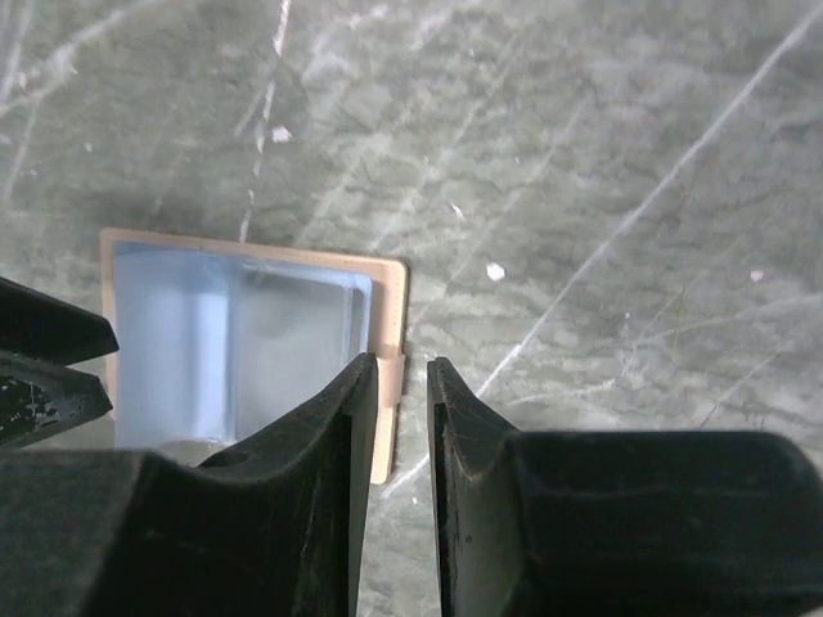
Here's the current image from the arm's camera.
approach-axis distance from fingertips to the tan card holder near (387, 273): 7cm.
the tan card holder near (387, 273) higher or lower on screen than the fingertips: Higher.
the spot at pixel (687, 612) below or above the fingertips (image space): Below.
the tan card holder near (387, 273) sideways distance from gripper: 1cm left.
